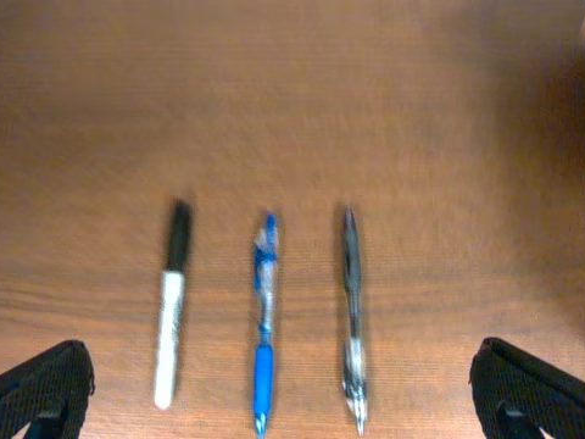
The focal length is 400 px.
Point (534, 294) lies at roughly 0.263 m from the camera.
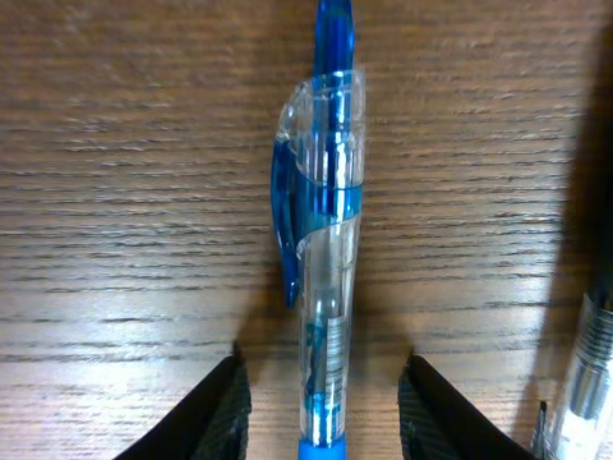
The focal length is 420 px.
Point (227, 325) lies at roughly 0.093 m from the camera.
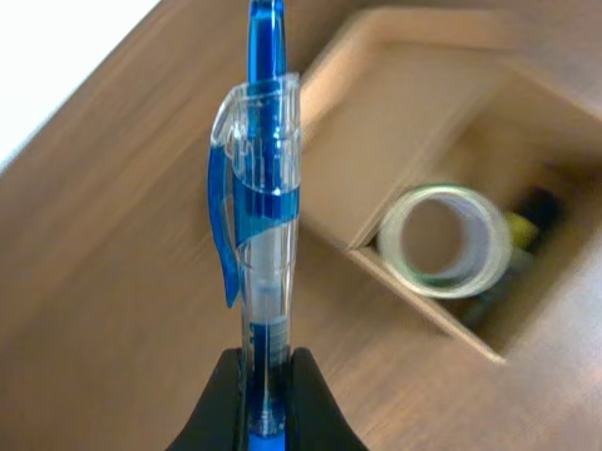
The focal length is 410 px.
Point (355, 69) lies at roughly 0.375 m from the camera.
